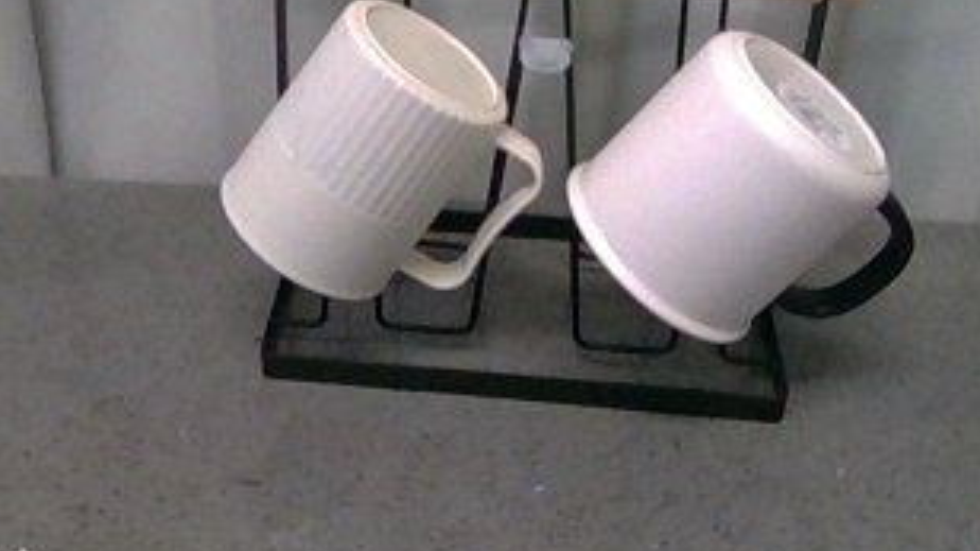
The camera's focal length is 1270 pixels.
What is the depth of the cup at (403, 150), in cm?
50.5
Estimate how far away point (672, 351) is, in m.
0.568
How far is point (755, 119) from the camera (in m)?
0.447
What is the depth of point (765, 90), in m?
0.450
